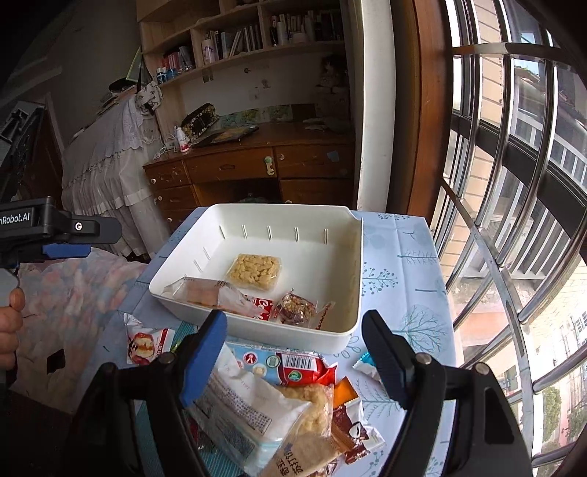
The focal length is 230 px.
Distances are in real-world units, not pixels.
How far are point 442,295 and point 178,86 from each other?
70.78 inches

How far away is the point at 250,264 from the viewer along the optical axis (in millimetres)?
392

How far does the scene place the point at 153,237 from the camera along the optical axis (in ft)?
4.282

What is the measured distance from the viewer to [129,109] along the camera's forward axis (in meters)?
0.885

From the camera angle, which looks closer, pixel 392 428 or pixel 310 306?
pixel 392 428

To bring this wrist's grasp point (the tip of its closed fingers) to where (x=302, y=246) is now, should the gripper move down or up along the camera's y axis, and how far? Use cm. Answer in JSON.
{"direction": "up", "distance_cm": 5.0}

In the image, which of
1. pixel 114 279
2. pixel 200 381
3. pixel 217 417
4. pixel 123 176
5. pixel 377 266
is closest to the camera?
pixel 200 381

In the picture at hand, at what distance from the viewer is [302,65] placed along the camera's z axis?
37.65 inches

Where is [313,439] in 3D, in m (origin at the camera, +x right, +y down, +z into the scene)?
(0.020, 0.196, 0.175)

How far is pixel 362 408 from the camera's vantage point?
214 millimetres

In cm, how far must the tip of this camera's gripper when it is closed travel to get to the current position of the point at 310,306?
19.6

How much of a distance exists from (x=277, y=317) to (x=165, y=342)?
7.15 inches

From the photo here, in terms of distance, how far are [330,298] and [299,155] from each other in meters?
0.699

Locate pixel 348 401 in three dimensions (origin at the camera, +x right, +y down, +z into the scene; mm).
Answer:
(65, 177, 221)

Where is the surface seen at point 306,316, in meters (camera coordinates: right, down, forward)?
(0.016, 0.089, 0.305)

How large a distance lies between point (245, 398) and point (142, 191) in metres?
1.446

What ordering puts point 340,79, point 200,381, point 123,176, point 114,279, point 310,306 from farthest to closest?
1. point 123,176
2. point 340,79
3. point 114,279
4. point 310,306
5. point 200,381

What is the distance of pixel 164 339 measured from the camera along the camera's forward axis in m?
0.281

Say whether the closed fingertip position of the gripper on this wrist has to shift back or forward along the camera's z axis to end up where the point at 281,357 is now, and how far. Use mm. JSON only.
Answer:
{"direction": "forward", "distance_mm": 107}

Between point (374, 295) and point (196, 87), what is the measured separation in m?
1.634

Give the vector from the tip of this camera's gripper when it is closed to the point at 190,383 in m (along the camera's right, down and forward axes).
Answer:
(-0.039, 0.011, -0.063)

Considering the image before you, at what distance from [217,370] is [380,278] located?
0.979ft

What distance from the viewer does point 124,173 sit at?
1.011 metres

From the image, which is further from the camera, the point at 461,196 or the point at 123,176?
the point at 123,176

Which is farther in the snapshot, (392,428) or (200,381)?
(392,428)

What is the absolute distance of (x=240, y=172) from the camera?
976mm

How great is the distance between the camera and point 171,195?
114.3 cm
